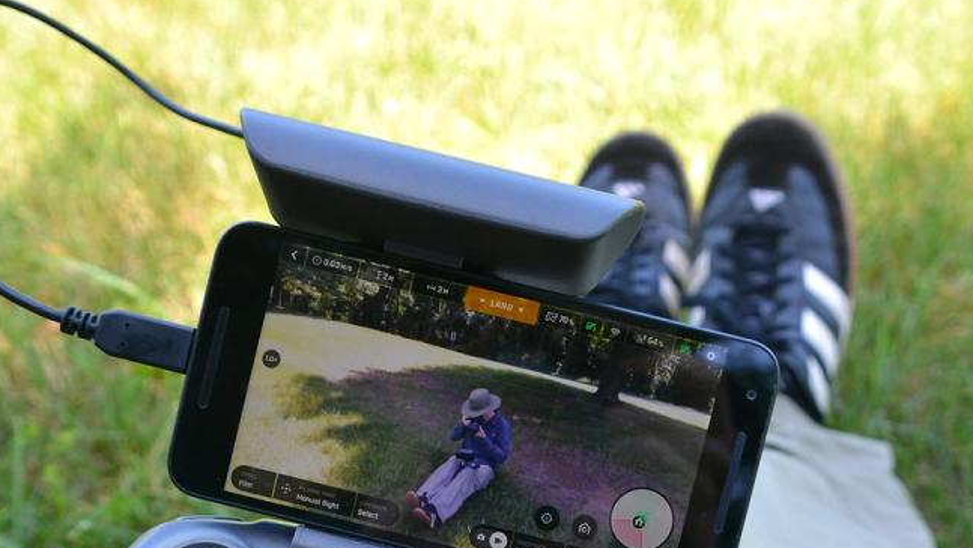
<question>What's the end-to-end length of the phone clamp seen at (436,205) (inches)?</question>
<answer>4.0 inches</answer>
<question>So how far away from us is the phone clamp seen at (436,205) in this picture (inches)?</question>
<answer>15.5 inches</answer>
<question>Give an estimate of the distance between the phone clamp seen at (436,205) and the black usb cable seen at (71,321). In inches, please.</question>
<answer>5.2 inches</answer>
